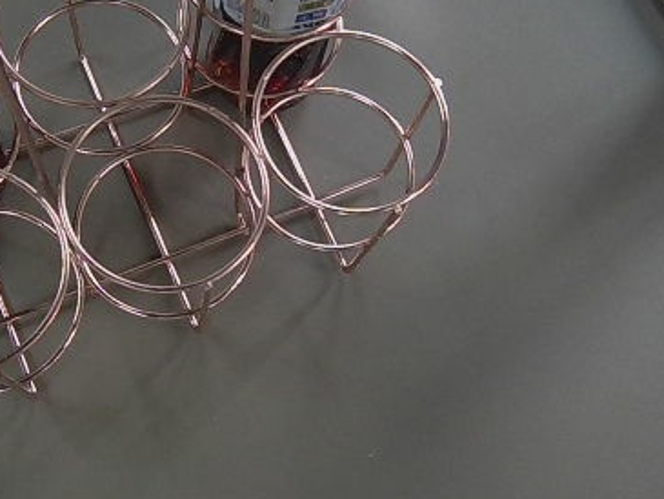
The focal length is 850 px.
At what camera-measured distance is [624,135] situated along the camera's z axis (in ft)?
1.717

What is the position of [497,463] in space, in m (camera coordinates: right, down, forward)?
(0.086, 0.112, 0.455)

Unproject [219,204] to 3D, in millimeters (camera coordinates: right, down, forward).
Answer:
(-63, -25, 465)

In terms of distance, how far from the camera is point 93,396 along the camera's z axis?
426 millimetres

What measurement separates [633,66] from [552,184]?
101 mm

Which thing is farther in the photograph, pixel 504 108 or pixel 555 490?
pixel 504 108

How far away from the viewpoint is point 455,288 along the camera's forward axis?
0.478 m

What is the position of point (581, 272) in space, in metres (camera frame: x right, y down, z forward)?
(0.141, 0.013, 0.494)

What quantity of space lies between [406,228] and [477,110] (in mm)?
89

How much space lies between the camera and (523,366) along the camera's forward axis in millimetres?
472

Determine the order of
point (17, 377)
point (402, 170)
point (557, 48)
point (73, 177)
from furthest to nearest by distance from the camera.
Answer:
point (557, 48)
point (402, 170)
point (73, 177)
point (17, 377)

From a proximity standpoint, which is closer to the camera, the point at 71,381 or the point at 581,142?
the point at 71,381

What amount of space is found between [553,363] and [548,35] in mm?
203

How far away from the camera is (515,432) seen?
46.2 cm

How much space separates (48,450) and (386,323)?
0.188 meters

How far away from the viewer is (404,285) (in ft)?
1.551

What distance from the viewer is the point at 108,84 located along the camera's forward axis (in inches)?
18.62

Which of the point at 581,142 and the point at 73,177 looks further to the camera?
the point at 581,142

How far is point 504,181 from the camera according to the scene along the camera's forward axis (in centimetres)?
50.1

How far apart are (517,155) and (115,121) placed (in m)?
0.234

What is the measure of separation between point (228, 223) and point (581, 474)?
0.231 metres

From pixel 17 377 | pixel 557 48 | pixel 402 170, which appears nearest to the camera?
pixel 17 377

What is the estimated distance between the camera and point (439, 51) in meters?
0.516
